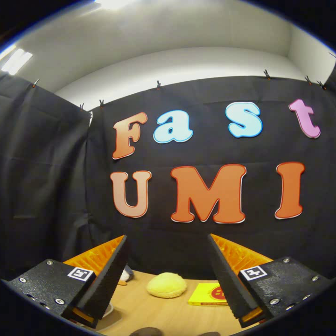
**Question:** I wonder if the spot at column 153, row 94 is further away from the camera than the spot at column 286, row 107.
**Answer:** yes

**Question:** What distance is the spot at column 236, row 153 from the camera at? (Unit: inches) A rough figure will do.
**Answer:** 29

**Question:** Work out how far the spot at column 139, row 201 is from the camera's viewpoint. (Unit: inches) A rough figure will do.
**Answer:** 36

**Question:** How far away does the spot at column 108, row 228 sit from the point where this was shot? (Unit: inches) A rough figure will do.
**Answer:** 40

**Question:** What's the distance from my viewpoint to the spot at column 218, row 230? (Unit: inches) A rough figure will do.
**Answer:** 27

**Question:** More than 50 inches between the camera and the spot at column 282, row 210?
**Answer:** no

